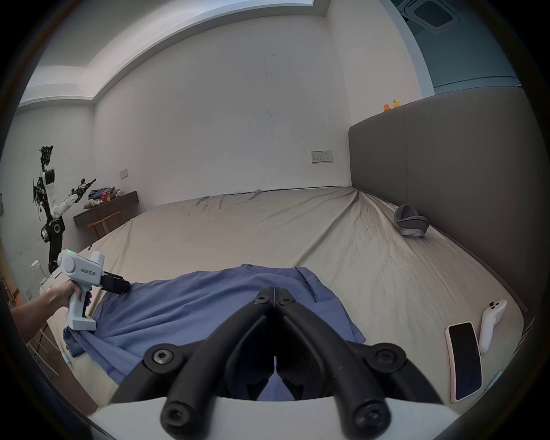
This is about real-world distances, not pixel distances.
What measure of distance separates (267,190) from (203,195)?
0.610 meters

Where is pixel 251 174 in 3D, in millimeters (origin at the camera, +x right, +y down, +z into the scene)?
(-204, -395, 1369)

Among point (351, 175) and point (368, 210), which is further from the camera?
point (351, 175)

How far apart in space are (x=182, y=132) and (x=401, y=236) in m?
1.745

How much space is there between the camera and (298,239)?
0.524 meters

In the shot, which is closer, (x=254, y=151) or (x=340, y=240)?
(x=340, y=240)

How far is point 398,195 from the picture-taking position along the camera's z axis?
64.6 cm

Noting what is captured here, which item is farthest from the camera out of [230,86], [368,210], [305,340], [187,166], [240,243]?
[187,166]

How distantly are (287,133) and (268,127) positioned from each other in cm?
17.0

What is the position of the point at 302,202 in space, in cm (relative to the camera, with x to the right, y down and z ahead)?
(16.0, -10.4, 93.3)

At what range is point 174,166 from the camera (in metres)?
1.331

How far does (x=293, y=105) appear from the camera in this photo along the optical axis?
1146 millimetres

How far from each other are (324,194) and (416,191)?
0.610 meters

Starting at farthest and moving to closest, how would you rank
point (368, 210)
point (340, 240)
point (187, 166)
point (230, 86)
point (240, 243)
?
point (187, 166)
point (230, 86)
point (368, 210)
point (240, 243)
point (340, 240)

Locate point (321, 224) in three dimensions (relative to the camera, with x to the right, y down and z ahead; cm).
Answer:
(17.9, 1.7, 61.1)

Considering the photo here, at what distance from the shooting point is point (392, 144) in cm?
60.6

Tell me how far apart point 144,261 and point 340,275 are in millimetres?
646

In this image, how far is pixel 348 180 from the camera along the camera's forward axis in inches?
53.59

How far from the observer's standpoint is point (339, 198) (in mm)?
921

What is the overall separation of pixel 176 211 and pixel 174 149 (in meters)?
0.673

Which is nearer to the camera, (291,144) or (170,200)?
(291,144)

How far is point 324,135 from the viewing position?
123.3 cm

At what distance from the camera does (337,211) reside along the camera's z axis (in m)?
0.718
